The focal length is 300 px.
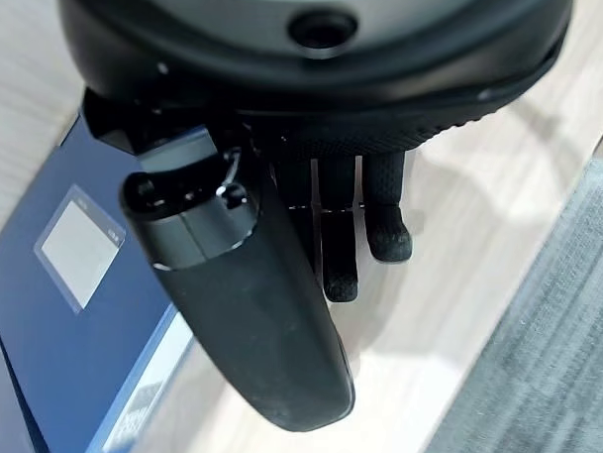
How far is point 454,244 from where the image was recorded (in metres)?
0.130

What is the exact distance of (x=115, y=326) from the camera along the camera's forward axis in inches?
6.20

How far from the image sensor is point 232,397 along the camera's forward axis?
153mm

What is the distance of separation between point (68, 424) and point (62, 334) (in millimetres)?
49

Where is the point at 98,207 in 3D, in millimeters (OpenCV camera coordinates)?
(-133, -12, 194)

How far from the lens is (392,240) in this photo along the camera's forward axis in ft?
0.417

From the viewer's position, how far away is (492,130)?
0.443 feet

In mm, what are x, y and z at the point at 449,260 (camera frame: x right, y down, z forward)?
(63, 15, 130)

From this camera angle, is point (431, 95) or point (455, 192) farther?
point (455, 192)

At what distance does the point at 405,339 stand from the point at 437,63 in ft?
0.373

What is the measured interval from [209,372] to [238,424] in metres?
0.030

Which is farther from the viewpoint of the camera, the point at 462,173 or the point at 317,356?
the point at 462,173

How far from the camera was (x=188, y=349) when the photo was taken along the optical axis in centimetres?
16.9

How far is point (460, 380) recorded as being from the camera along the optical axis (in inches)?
4.72

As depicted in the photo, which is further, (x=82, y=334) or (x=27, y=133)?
(x=27, y=133)

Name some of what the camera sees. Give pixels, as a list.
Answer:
- blue folder (69, 324)
- cabinet shelf (495, 225)

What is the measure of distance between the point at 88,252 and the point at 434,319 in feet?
0.653

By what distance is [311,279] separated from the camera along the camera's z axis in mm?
75
